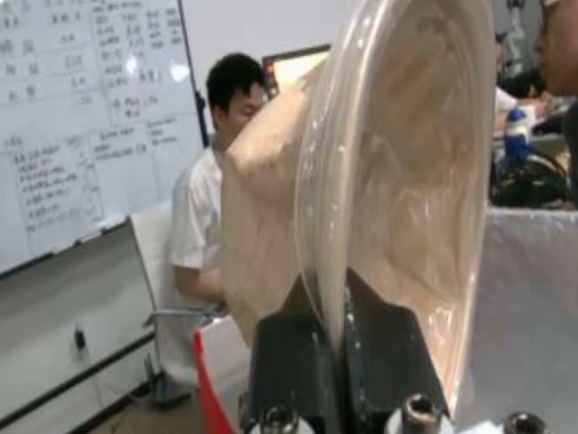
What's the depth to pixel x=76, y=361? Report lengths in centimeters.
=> 251
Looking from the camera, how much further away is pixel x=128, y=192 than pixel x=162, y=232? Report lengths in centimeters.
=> 66
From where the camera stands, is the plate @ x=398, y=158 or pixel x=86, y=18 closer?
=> plate @ x=398, y=158
